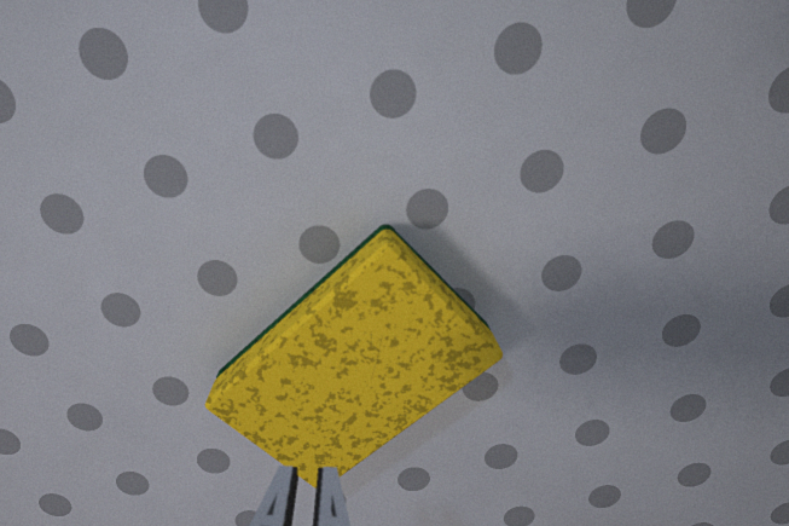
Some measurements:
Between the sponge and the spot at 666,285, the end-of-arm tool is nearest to the sponge.
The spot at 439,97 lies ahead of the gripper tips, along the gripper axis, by 0.09m.
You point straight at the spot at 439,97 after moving 0.05m to the right and 0.09m up.
